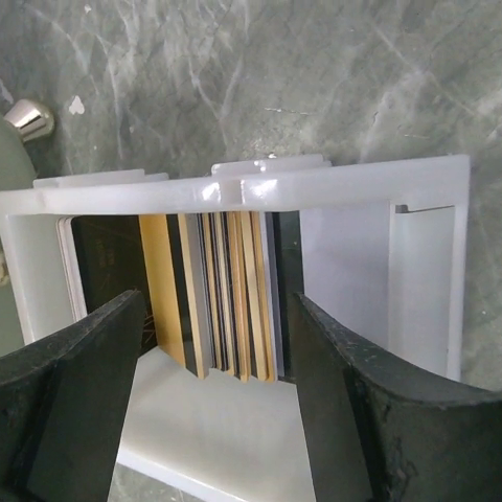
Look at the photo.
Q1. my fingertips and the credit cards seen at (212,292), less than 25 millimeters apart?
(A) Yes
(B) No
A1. (B)

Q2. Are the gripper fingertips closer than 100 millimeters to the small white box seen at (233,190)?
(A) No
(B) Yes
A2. (B)

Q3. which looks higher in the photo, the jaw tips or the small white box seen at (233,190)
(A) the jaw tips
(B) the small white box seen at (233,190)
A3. (B)

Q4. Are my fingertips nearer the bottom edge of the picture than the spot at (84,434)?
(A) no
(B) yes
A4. (A)

